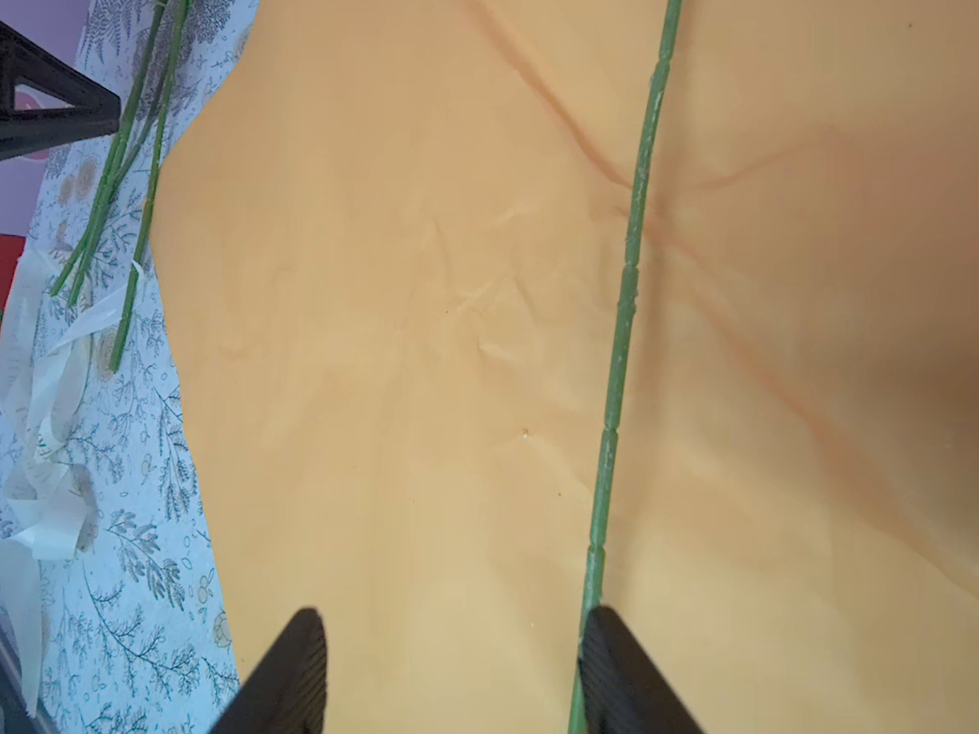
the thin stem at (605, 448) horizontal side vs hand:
Right.
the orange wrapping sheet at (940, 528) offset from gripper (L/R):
13 cm to the right.
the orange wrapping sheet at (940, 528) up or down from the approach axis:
Down.
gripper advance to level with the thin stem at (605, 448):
9 cm.
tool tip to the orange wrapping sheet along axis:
4 cm.
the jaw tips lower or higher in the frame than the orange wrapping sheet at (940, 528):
Lower.
